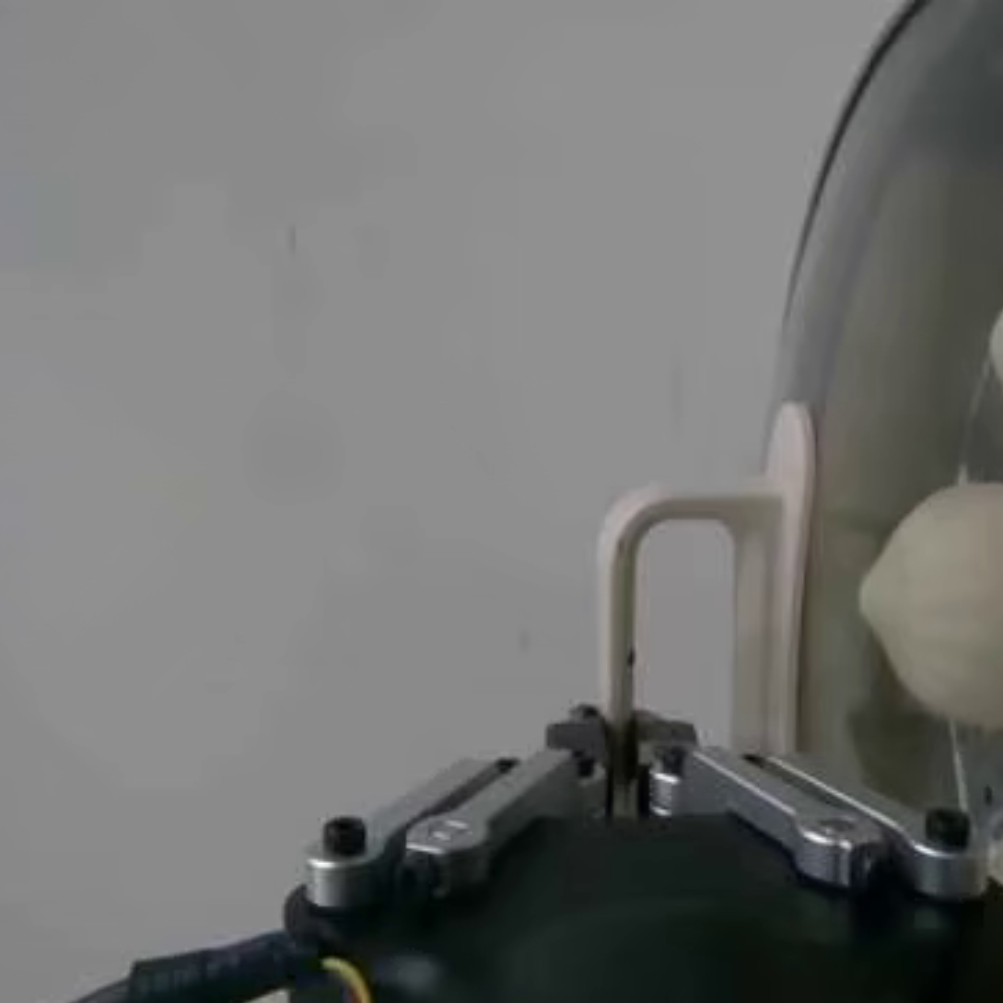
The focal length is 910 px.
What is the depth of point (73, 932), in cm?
56.0
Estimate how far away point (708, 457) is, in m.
0.516
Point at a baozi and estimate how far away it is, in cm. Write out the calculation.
Pixel: (968, 576)
Opposite edges: (967, 484), (967, 722)
Span in pixels = 722 - 484 = 238 px
Actual span ≈ 7.3 cm
Distance = focal length × actual span / span in pixels = 910 × 7.3 / 238 = 27.9 cm
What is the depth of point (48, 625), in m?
0.530
